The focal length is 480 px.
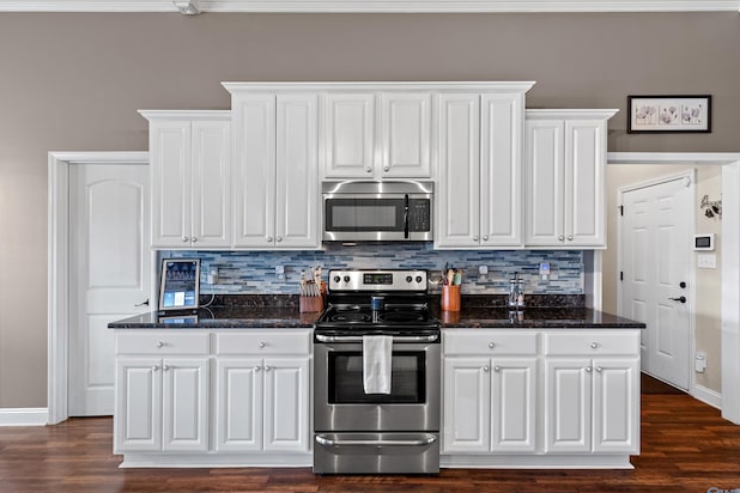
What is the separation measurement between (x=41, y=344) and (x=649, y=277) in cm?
574

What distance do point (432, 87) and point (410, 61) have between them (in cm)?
58

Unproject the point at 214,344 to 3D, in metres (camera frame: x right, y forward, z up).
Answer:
(-0.97, 2.98, -0.61)

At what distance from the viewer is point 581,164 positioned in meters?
3.31

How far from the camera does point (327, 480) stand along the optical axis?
9.40 ft

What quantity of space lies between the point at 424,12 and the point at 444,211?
5.34 ft

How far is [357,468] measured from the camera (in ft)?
9.53

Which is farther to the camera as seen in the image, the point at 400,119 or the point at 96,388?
the point at 96,388

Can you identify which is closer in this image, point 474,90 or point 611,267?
point 474,90

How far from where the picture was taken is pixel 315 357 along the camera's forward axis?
2933mm

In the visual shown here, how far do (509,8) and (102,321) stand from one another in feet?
13.4

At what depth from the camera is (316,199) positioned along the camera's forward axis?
3318 millimetres

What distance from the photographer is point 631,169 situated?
5432 mm

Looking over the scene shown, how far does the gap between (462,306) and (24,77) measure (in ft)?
12.7

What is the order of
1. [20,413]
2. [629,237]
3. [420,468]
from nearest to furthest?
[420,468] → [20,413] → [629,237]

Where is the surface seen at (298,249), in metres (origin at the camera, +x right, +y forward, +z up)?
(-0.50, 3.34, -0.02)

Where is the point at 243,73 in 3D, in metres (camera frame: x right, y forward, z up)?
(-0.98, 3.73, 1.35)

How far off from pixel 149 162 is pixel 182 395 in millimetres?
1739

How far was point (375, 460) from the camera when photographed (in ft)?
9.53

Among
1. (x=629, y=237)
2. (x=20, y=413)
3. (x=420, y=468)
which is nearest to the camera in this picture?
(x=420, y=468)

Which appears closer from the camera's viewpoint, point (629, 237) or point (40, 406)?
point (40, 406)

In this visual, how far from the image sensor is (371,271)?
360cm

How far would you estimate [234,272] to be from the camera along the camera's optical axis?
372 centimetres
